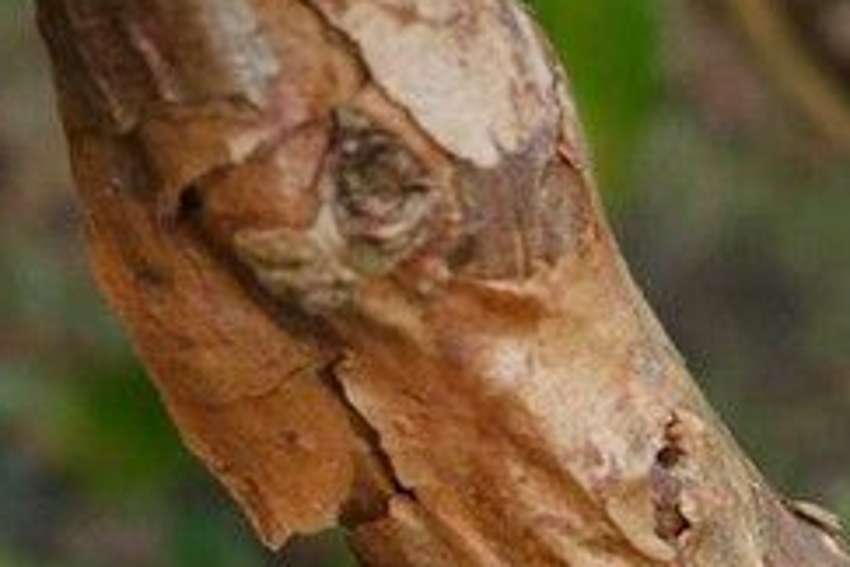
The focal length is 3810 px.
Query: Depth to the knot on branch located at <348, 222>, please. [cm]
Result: The depth is 22.8 centimeters.
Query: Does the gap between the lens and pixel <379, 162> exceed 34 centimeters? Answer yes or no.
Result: No.
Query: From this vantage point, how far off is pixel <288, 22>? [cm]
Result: 22.5 centimeters or so.
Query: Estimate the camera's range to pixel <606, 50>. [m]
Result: Close to 0.437 meters.
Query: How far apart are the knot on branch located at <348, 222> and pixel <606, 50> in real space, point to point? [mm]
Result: About 212 millimeters.
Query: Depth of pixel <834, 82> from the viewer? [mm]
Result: Its depth is about 510 millimeters.
